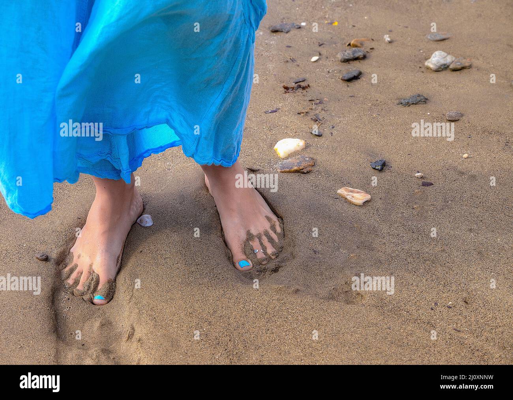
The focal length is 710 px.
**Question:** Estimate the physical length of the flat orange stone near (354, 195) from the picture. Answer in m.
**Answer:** 0.06 m

